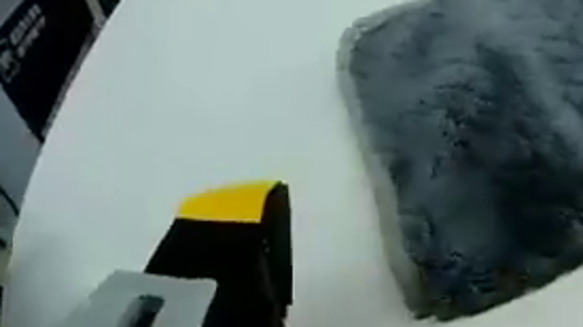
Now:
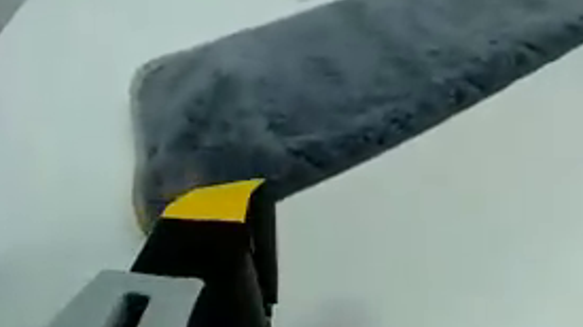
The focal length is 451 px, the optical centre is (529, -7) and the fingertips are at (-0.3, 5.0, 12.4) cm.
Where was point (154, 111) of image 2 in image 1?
[386, 93]
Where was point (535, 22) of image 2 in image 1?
out of view
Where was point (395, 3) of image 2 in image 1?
out of view
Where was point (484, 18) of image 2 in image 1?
out of view
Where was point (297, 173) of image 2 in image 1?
out of view
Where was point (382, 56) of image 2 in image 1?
out of view
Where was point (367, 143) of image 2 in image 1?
out of view
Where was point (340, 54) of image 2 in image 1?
out of view
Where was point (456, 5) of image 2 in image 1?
out of view
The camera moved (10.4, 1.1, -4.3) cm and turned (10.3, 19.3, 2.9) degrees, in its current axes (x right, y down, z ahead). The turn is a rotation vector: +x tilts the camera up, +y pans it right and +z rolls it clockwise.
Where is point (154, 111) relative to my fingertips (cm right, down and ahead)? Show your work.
Same point in image 1: (386, 93)
Lens distortion: too large to triangulate
Depth by eye ≈ 18.9 cm
Right of the camera ≈ -22.1 cm
Down from the camera ≈ 6.9 cm
From the fingertips = (right, down, depth) − fingertips = (-22.1, 6.9, 18.9) − (-0.3, 5.0, 12.4) = (-21.8, 1.9, 6.5) cm
Between the fingers? no
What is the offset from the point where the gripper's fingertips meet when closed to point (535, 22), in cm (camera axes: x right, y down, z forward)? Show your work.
Same point in image 1: out of view, so can't triangulate
Depth by eye ≈ 30.3 cm
Right of the camera = (x − centre x) × depth ÷ focal length = (535 − 529) × 30.3 ÷ 451 = 0.4 cm
Down from the camera = (y − centre y) × depth ÷ focal length = (22 − (-7)) × 30.3 ÷ 451 = 1.9 cm
From the fingertips = (right, down, depth) − fingertips = (0.4, 1.9, 30.3) − (-0.3, 5.0, 12.4) = (0.7, -3.1, 17.9) cm
Between the fingers? no
